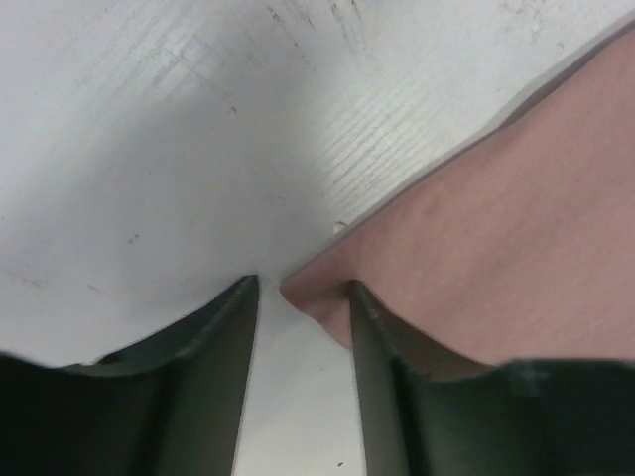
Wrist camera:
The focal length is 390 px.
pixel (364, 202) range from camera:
0.14 m
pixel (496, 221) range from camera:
0.16 m
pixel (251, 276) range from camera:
0.14 m
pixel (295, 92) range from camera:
0.12 m
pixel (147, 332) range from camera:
0.16 m
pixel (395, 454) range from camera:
0.07 m
